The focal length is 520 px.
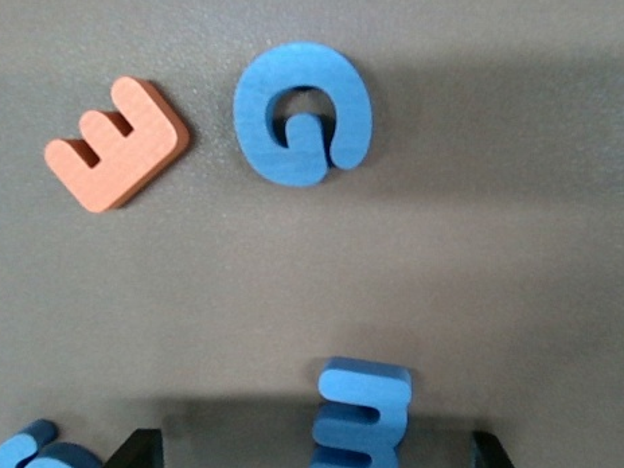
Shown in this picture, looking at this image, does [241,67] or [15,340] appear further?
[15,340]

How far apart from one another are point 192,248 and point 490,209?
0.077 meters

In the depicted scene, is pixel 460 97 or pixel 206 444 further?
pixel 206 444

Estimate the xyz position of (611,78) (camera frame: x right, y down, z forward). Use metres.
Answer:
(0.068, -0.036, 0.115)

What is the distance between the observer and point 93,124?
126 millimetres

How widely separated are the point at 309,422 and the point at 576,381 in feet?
0.240

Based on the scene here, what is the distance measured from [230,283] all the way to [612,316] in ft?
0.325

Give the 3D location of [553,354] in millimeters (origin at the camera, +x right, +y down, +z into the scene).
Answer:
(63, 31, 130)

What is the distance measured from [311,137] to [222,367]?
0.069 meters

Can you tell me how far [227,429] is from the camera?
149 mm

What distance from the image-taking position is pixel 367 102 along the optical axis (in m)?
0.115

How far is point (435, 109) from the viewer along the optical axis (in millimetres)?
123

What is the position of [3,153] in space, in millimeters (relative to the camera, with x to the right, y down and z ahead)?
(-80, -21, 141)

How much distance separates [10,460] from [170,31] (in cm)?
12.6

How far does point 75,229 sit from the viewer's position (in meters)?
0.143

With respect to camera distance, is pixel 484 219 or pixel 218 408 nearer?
pixel 484 219

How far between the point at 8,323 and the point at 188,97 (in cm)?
8.4

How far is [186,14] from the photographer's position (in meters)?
0.127

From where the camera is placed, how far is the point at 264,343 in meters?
0.142

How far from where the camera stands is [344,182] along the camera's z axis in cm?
13.0

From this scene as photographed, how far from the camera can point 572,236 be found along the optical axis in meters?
0.124
